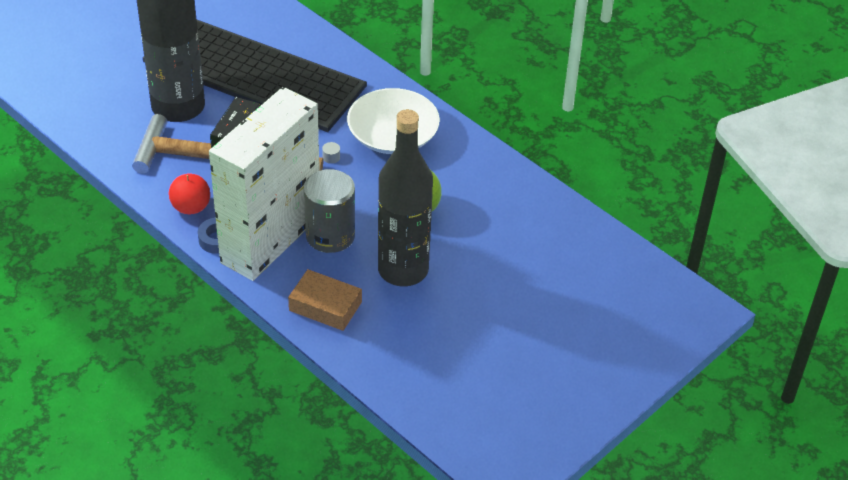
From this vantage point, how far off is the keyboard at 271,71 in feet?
8.2 ft.

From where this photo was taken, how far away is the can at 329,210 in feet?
7.2 ft.

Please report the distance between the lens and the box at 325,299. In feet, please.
7.1 ft.

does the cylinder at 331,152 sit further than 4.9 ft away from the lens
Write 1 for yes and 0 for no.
1

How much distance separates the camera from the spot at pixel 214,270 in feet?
7.3 ft.

